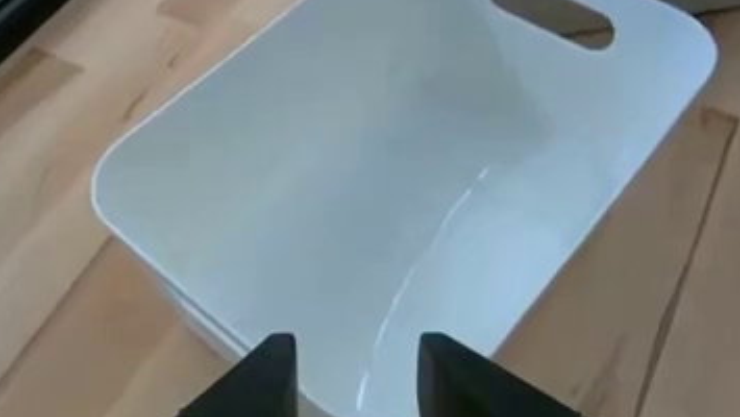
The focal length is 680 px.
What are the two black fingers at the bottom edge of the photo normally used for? They are used to grip and pick up objects.
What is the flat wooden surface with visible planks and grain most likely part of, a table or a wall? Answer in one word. Table
Please report the distance between the lens and the white bin at 415,217. (Unit: cm) 30.6cm
How much more depth does the spot at 9,84 have than the spot at 363,365 (cm)? 9.5cm
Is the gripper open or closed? It is open.
